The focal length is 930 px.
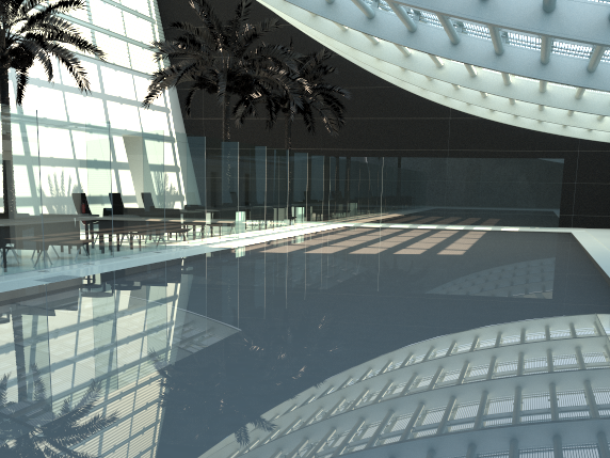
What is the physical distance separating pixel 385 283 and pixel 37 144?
6338 millimetres

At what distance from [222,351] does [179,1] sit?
35.4 meters

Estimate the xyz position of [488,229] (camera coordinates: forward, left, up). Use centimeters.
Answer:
(3725, -717, -4)

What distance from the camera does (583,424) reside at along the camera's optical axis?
6.19m

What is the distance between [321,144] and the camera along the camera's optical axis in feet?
135

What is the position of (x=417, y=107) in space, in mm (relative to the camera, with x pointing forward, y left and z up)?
(40046, -4586, 4810)

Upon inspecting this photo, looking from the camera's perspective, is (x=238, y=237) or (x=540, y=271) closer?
(x=540, y=271)

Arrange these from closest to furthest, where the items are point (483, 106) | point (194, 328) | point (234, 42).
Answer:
point (194, 328)
point (234, 42)
point (483, 106)

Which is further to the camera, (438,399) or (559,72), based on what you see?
(559,72)

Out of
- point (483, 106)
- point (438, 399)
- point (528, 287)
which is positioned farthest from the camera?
point (483, 106)

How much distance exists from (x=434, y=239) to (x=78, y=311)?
18917mm

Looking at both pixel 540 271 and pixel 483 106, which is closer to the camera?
pixel 540 271

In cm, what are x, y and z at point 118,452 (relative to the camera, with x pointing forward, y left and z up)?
(530, 109, -128)

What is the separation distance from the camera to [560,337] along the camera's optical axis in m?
9.98

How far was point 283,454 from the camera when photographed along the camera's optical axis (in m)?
5.32

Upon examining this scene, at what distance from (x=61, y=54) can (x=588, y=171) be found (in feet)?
72.6

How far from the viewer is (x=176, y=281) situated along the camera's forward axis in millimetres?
15218

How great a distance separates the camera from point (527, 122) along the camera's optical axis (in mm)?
38531

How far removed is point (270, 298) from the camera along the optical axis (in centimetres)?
1310

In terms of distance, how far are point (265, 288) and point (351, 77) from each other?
89.6 ft

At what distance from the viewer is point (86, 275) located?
15.8 meters

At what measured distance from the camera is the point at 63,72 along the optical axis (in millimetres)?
32195

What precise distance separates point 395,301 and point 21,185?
22.2 feet
